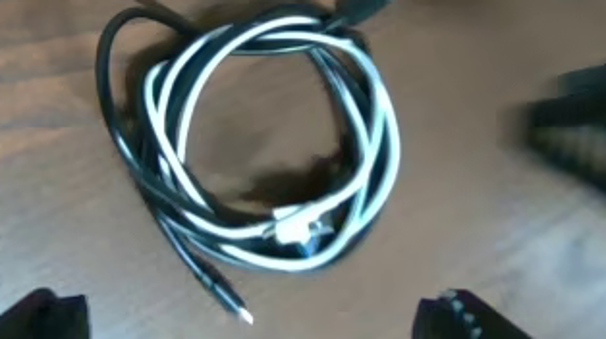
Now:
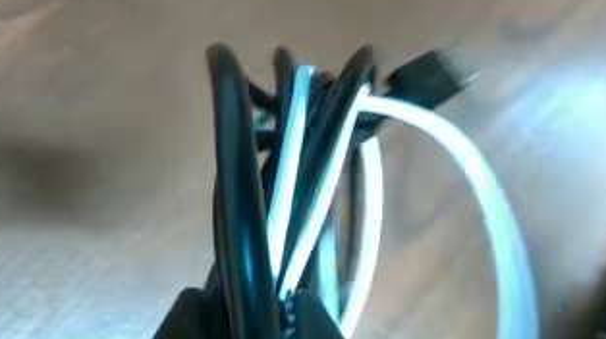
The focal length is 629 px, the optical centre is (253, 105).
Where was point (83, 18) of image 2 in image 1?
[291, 73]
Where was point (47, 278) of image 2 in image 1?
[183, 308]
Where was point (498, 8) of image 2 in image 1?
out of view
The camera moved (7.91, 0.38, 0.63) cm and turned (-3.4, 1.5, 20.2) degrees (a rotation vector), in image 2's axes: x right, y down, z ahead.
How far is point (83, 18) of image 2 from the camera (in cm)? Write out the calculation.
Match in image 1: (291, 73)
Lens distortion: small
With the camera's turn undone = (291, 73) rotated by (3.4, -1.5, -20.2) degrees = (255, 28)
Parallax in x = 255 - 83 = 172 px
Pixels from centre = 255 - 253 = 2 px
Depth = (focal length * move right - pixels from centre * move ahead) / parallax = (629 * 7.91 - 2 * 0.63) / 172 = (4975.39 - 1.26) / 172 = 4974.13 / 172 = 28.9 cm
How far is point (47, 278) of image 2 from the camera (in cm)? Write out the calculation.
Match in image 1: (183, 308)
Lens distortion: small
With the camera's turn undone = (183, 308) rotated by (3.4, -1.5, -20.2) degrees = (235, 283)
Parallax in x = 235 - 47 = 188 px
Pixels from centre = 235 - 253 = -18 px
Depth = (focal length * move right - pixels from centre * move ahead) / parallax = (629 * 7.91 - (-18) * 0.63) / 188 = (4975.39 - (-11.34)) / 188 = 4986.73 / 188 = 26.5 cm
